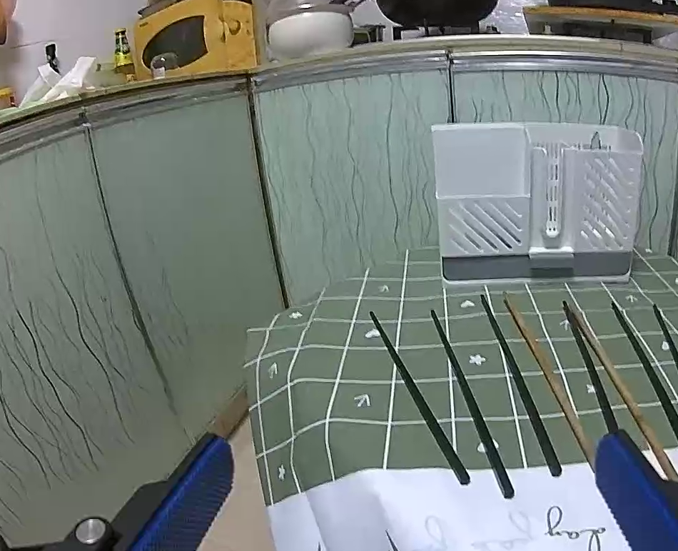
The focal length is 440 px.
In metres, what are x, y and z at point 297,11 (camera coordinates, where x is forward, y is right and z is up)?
(0.824, -0.109, 0.567)

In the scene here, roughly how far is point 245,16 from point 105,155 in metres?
0.69

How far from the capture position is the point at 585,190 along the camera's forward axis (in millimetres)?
426

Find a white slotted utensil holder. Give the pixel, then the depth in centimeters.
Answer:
[538,199], 44.9 centimeters

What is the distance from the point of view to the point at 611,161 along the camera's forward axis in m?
0.40

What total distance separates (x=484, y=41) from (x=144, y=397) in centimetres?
90.1

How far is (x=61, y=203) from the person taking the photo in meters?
0.56

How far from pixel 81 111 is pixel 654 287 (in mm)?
848

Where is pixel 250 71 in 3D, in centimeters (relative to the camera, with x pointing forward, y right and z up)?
(92.6, -21.7, 47.0)

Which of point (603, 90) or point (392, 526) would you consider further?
point (603, 90)

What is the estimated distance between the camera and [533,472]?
25.0cm

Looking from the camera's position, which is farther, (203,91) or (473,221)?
(203,91)

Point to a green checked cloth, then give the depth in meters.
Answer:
[335,374], 0.386 meters

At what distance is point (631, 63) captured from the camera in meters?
0.60

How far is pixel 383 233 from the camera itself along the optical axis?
966 mm

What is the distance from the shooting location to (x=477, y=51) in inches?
28.63

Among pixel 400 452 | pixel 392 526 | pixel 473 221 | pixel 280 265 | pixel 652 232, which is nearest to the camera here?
pixel 392 526

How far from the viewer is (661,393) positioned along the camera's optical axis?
280 mm

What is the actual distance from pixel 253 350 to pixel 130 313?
14.11 inches
